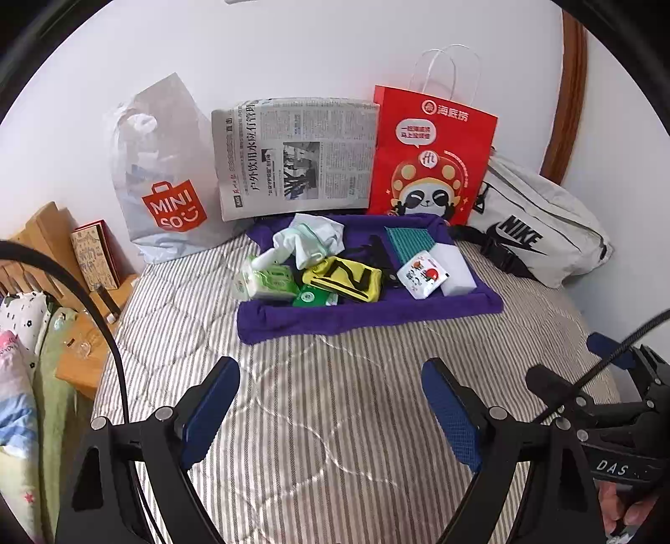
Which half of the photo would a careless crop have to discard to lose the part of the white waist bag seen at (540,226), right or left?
right
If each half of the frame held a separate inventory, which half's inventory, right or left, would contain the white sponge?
right
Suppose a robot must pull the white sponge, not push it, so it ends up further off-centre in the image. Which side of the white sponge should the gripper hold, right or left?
right
